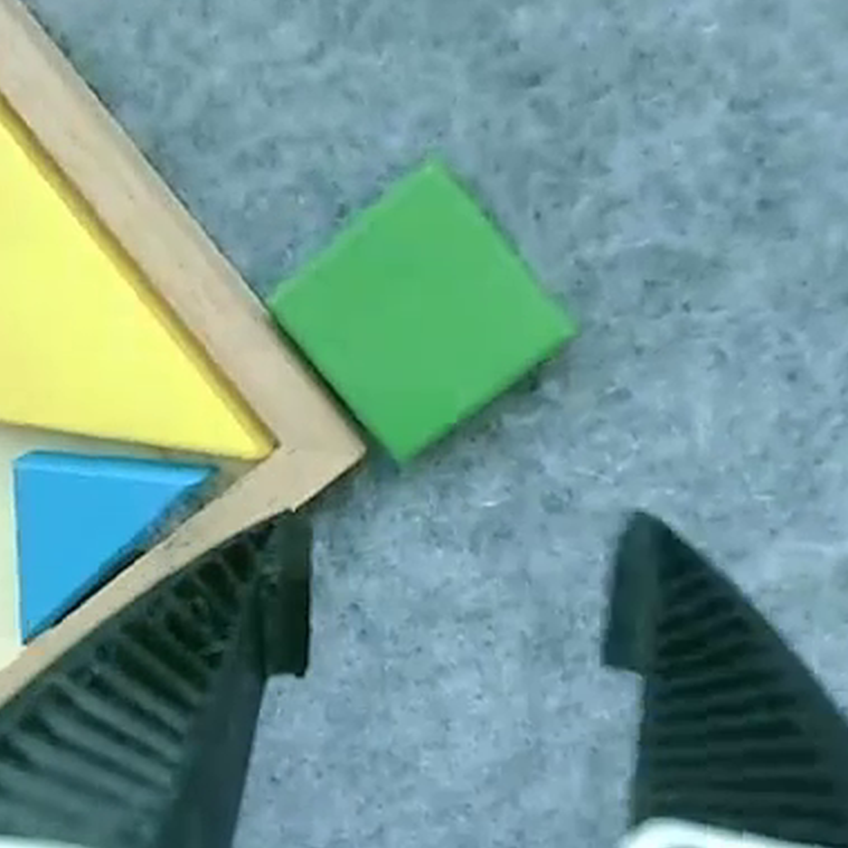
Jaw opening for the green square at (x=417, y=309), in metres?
0.036 metres
